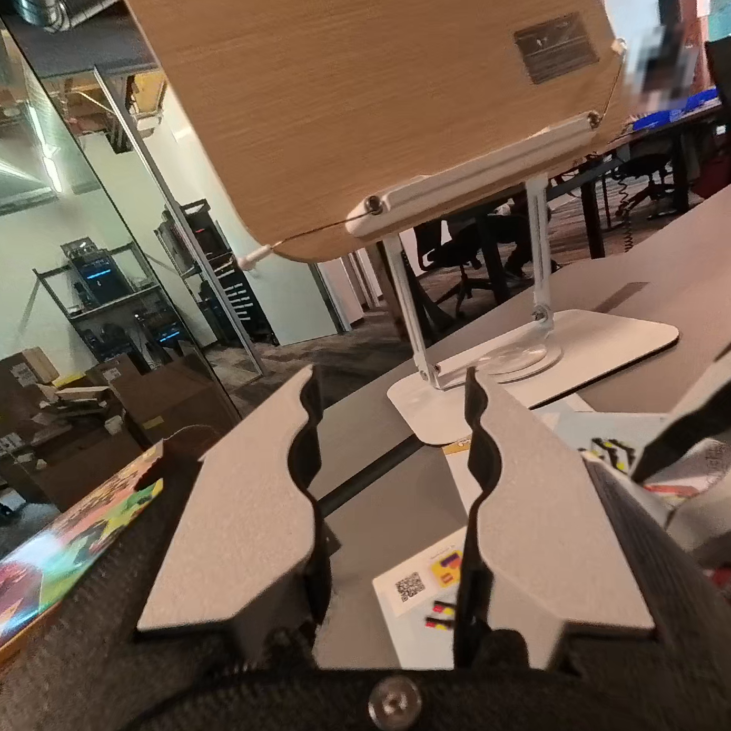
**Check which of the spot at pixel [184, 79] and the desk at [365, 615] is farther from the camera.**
The spot at pixel [184, 79] is more distant.

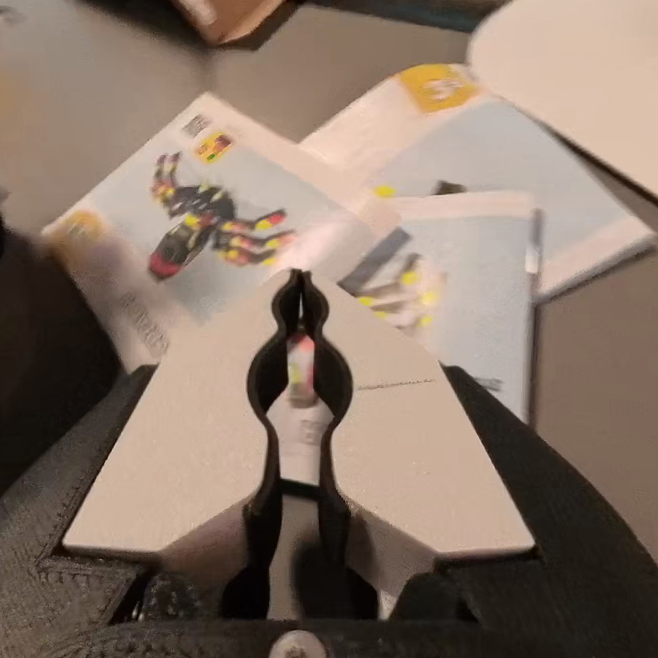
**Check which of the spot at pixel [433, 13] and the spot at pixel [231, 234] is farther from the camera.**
The spot at pixel [433, 13] is more distant.

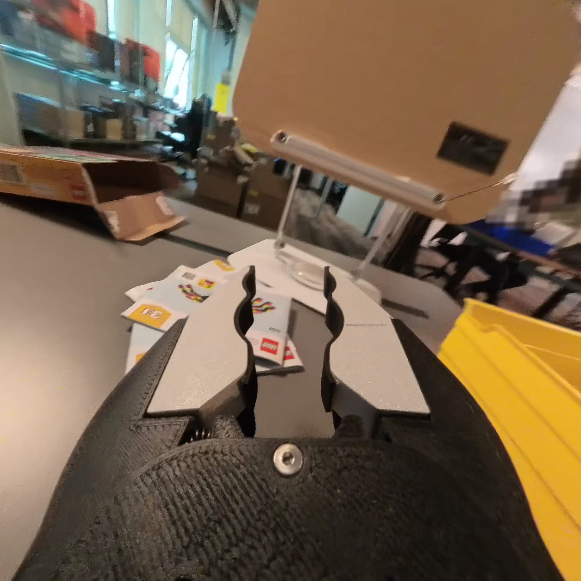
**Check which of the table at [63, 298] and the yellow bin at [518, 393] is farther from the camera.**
The table is more distant.

